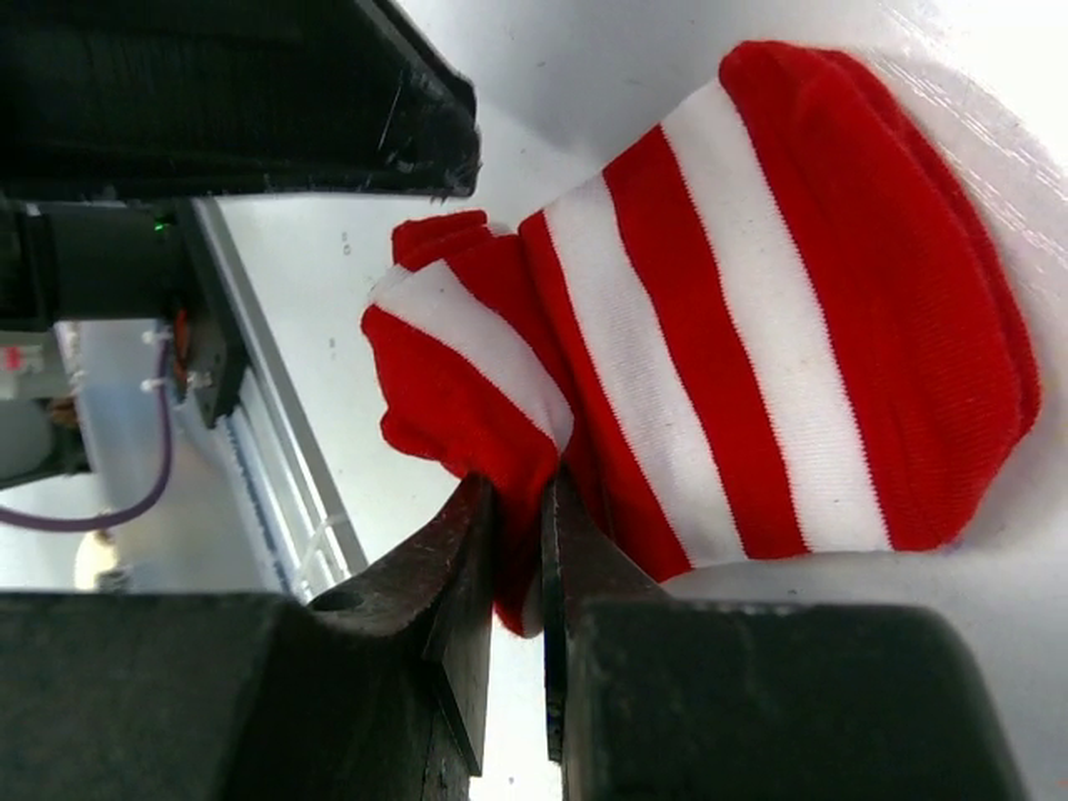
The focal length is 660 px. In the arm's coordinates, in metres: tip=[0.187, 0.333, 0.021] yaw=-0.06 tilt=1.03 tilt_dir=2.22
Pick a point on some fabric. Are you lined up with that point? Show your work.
Fabric: at (758, 329)
Spot straight below the gripper: (569, 467)
Gap right in the image ≈ 0.054 m
Gap up in the image ≈ 0.036 m
Image right, in the arm's axes = (cos(yaw), sin(yaw)) = (cos(-0.06), sin(-0.06)) = (0.998, -0.060)
Image up, in the arm's axes = (-sin(yaw), cos(yaw)) = (0.060, 0.998)
Move = gap right × image right + gap up × image up = 0.054 × (0.998, -0.060) + 0.036 × (0.060, 0.998) = (0.056, 0.033) m
Goal = tip + move = (0.187, 0.333) + (0.056, 0.033) = (0.243, 0.366) m
Length of the move = √(0.056² + 0.033²) = 0.065 m
Lined up (within 0.02 m)? 0.065 ≥ 0.02, so no
